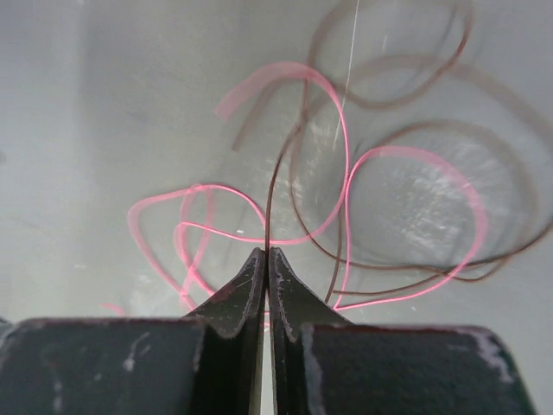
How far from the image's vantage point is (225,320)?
7.4 cm

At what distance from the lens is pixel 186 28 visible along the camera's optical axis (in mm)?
183

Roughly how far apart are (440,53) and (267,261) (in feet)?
0.410

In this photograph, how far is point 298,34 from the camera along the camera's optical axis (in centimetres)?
16.9

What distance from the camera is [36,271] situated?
0.278 m

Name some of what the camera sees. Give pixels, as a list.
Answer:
- pink cable (281, 69)
- brown cable (269, 199)

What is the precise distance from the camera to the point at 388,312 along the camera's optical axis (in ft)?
0.669

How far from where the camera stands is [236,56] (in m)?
0.181

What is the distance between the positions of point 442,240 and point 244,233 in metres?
0.114

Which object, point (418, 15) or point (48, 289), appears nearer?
point (418, 15)

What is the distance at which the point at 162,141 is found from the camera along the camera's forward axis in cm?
20.8

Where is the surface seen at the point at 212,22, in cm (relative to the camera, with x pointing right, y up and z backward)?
(-3.4, 10.0, -17.8)

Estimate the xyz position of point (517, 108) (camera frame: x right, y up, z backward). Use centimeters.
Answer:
(11.1, 4.7, -15.4)

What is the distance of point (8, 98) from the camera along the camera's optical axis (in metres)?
0.230

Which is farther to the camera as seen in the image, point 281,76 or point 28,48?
point 28,48

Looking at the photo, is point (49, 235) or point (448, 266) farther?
point (49, 235)

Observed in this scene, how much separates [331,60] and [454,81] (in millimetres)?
59

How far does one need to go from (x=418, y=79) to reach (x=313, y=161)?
0.065m
